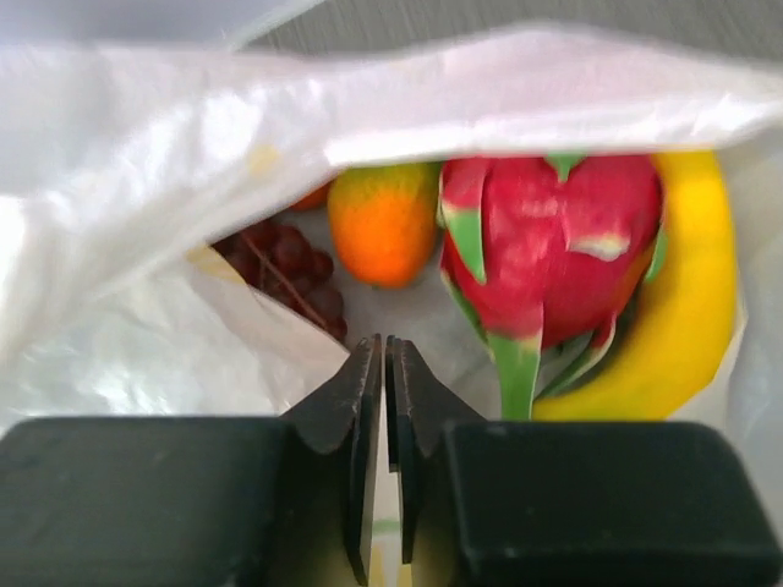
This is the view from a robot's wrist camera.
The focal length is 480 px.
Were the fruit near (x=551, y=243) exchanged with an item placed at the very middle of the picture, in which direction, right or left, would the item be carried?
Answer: Right
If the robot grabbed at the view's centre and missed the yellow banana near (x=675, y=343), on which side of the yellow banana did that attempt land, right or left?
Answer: Left
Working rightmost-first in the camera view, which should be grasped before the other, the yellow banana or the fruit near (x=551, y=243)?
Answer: The yellow banana
